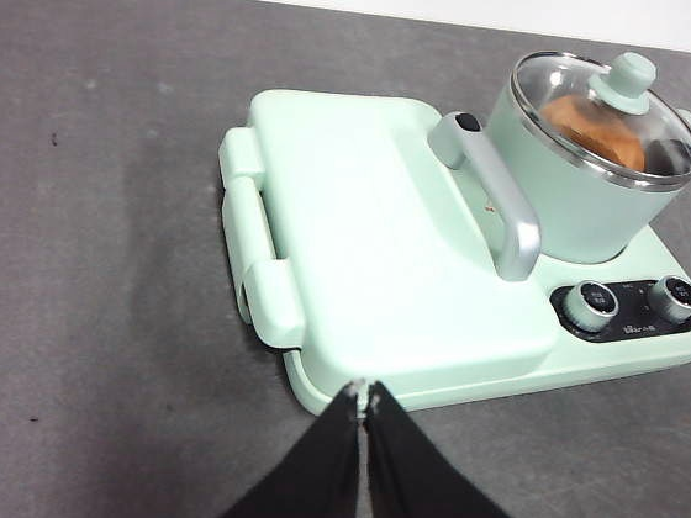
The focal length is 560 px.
In the comparison between point (478, 41) and point (674, 290), the closer to the camera is point (674, 290).
In the comparison between point (506, 32) and point (470, 196), the closer to the camera is point (470, 196).
The depth at point (3, 267) is 0.38 m.
The estimated depth of point (365, 236) from the camera is 0.36 m.
Seen from the camera, point (280, 147) lies at a depth of 0.40 m.
